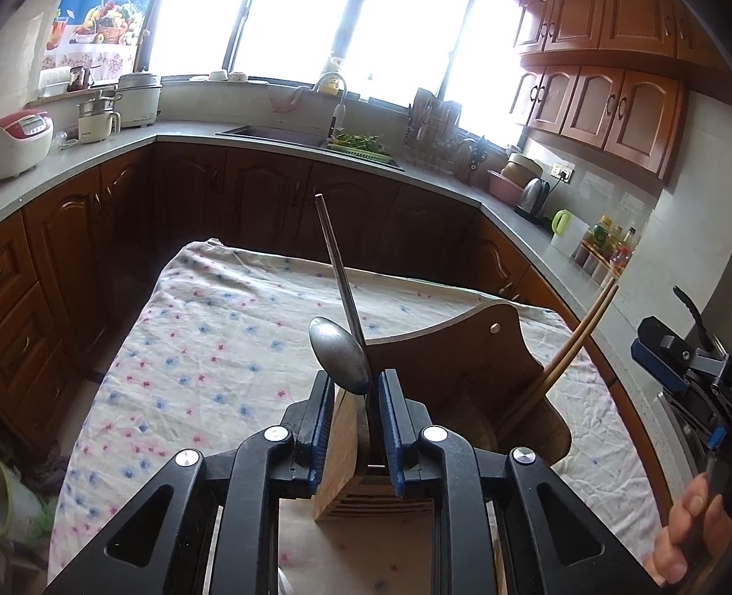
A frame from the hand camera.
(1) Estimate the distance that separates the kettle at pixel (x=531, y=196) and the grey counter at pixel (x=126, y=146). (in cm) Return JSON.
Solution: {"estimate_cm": 173.0}
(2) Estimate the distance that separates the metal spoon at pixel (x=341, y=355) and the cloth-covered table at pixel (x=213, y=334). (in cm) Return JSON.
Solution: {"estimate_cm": 25.6}
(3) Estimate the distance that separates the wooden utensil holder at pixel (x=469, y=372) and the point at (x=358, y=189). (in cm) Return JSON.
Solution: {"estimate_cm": 105.7}
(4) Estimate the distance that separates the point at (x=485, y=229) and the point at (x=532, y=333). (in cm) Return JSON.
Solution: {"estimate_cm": 70.0}
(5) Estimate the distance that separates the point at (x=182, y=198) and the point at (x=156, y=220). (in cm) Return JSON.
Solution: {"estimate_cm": 19.3}
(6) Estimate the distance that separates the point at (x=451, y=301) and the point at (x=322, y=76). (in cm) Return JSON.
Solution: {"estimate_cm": 136.4}
